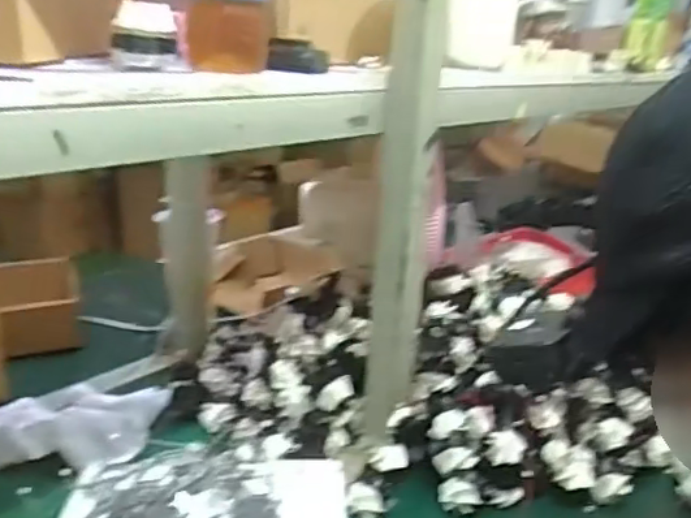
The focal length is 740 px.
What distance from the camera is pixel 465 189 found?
206.4cm

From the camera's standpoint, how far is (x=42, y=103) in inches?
18.66

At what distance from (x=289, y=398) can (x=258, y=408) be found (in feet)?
0.145

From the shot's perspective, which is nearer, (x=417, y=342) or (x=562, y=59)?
(x=417, y=342)

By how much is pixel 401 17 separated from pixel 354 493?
0.458 meters

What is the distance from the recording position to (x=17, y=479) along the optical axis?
778 mm

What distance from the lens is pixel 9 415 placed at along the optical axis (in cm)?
79.1

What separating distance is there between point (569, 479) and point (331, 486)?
25.8 cm

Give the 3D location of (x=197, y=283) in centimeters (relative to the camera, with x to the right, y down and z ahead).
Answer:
(-19.5, 3.3, 100.7)

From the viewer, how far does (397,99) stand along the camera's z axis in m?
0.723

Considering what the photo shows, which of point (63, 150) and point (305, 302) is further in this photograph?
point (305, 302)

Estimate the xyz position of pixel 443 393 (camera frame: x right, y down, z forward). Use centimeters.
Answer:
(11.2, 15.2, 81.7)

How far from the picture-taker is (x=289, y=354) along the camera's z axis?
87.2 centimetres

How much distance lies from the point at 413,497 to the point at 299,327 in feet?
0.797

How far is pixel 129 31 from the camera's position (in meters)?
0.561

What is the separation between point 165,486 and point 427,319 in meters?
0.364

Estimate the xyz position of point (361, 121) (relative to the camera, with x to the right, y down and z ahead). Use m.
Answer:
(0.017, -0.127, 0.691)

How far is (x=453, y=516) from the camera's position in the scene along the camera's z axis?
73.0 cm

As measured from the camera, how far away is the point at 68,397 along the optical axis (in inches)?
35.08

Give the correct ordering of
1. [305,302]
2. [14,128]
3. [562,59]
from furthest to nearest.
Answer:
[562,59] → [305,302] → [14,128]

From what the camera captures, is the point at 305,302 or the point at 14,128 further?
the point at 305,302

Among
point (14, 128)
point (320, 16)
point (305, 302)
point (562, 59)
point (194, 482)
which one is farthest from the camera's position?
point (562, 59)

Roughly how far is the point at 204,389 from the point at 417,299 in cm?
29.0
